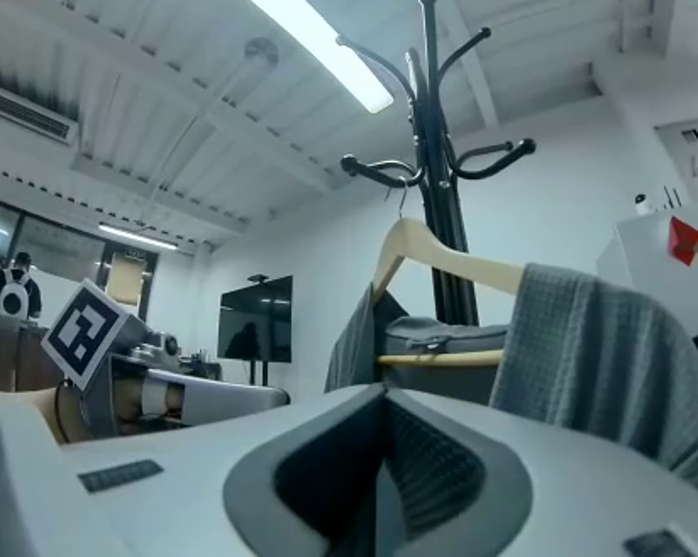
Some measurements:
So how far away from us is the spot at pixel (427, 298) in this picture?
1.68m

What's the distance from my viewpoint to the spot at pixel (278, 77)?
1.52m

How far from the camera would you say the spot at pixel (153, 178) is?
2.59m

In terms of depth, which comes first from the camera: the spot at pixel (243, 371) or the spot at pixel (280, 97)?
The spot at pixel (280, 97)

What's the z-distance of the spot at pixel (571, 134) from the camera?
1.19m

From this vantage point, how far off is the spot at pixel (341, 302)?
2.15m

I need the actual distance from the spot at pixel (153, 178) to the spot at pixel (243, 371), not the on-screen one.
2.53m

